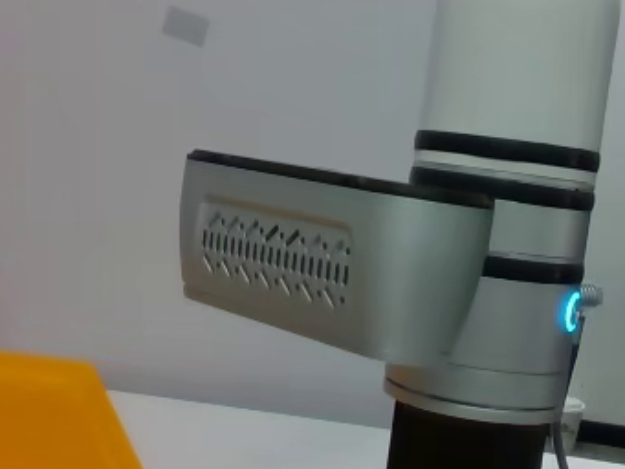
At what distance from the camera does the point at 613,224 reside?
2.647 m

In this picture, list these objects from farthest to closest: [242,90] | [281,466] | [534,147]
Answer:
[242,90]
[281,466]
[534,147]

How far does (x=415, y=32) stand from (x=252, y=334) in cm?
24.5

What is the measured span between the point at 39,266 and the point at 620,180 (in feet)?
6.636

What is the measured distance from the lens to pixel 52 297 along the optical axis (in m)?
0.826

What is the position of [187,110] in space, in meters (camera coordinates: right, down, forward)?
(-0.087, -0.087, 0.784)

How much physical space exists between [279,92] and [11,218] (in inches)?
8.57

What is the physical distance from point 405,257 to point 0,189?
1.881 ft

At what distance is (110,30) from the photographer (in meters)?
0.781

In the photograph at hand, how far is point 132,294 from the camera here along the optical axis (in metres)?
0.816

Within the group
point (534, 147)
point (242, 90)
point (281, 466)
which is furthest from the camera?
point (242, 90)

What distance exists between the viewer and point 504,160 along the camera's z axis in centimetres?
32.6

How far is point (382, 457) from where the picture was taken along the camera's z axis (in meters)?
0.710

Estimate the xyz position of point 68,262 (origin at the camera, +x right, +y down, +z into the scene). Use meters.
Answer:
(-0.176, 0.021, 0.819)

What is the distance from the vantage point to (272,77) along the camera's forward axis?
0.770 metres

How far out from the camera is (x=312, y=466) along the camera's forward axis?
68.9 centimetres

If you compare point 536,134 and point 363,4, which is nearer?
point 536,134

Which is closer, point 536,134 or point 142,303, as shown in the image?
point 536,134

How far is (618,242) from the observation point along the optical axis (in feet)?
8.713

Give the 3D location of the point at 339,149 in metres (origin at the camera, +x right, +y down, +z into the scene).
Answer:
(0.019, -0.059, 0.772)

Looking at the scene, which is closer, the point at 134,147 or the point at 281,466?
the point at 281,466

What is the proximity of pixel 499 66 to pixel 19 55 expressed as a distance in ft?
1.771

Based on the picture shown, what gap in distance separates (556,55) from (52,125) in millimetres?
538
